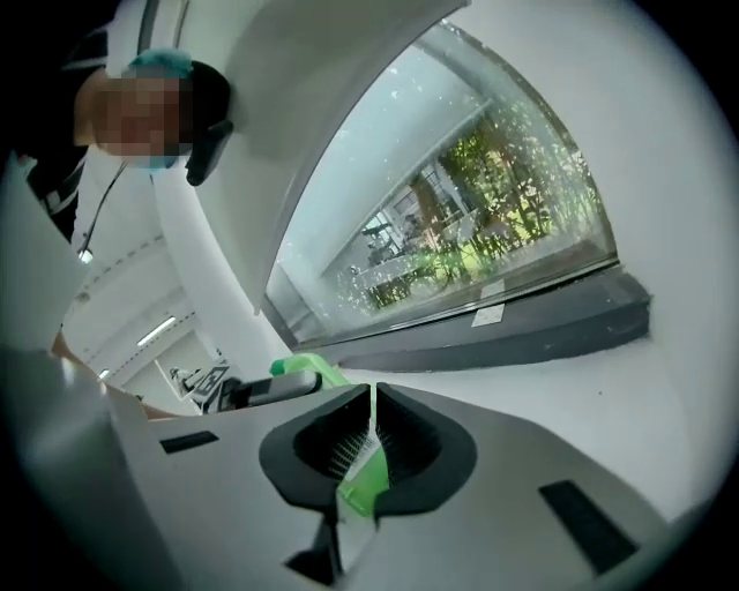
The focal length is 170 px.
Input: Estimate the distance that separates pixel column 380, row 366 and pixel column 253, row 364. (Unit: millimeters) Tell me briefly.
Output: Approximately 493 mm.
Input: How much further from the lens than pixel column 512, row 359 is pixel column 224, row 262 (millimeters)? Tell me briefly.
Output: By about 396 mm.
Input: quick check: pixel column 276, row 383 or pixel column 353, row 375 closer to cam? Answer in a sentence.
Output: Pixel column 276, row 383 is nearer the lens.
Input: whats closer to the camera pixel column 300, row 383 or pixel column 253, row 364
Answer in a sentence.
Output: Pixel column 300, row 383 is closer.
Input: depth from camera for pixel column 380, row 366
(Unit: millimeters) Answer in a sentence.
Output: It's roughly 375 mm from the lens.
